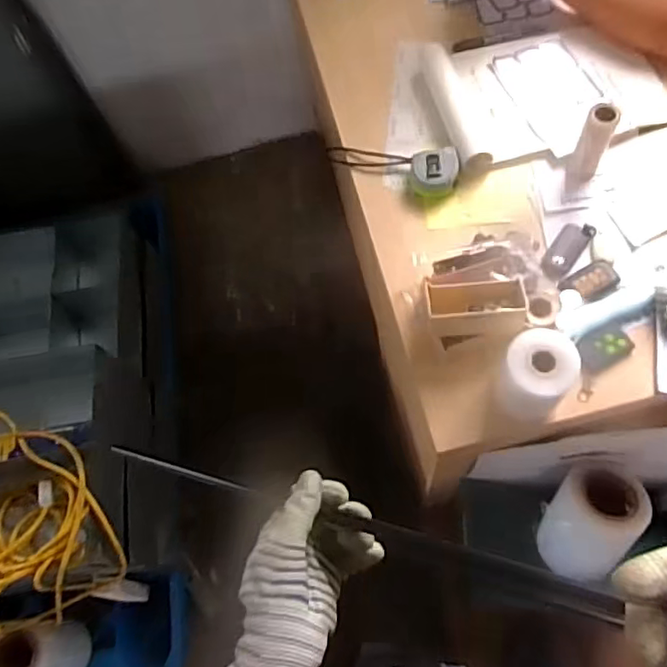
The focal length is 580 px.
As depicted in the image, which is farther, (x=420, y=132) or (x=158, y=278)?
(x=158, y=278)

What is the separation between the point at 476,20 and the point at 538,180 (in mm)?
306

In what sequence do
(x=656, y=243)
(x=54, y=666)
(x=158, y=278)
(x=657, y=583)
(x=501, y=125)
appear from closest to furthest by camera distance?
(x=657, y=583), (x=656, y=243), (x=501, y=125), (x=54, y=666), (x=158, y=278)

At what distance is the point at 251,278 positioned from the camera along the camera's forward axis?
1565 millimetres

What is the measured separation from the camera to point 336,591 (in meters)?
0.401

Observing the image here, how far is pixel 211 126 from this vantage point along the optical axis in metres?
1.589

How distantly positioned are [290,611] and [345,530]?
7.0 centimetres

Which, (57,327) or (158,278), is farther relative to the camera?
(158,278)

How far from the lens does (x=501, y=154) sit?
78.4 centimetres

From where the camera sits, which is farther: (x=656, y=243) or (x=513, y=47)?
(x=513, y=47)

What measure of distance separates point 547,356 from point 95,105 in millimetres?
1354

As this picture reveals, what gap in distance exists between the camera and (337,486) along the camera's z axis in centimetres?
40.2

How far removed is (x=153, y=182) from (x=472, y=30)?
1102 mm

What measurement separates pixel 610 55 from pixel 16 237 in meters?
1.321

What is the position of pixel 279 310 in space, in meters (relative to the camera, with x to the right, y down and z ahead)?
(-0.147, -0.061, 1.577)

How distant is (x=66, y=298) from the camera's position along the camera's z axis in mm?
1248

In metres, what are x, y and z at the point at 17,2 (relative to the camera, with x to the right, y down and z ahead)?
(-0.659, -0.691, 1.222)

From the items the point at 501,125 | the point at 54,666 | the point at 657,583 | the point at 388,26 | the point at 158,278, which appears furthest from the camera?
the point at 158,278

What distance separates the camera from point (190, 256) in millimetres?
1492

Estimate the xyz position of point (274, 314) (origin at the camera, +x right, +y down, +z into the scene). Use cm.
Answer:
(-16.0, -5.2, 157.1)

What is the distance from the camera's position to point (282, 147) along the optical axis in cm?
157.1

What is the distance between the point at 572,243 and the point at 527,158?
142 mm

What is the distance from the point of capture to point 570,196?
2.502ft
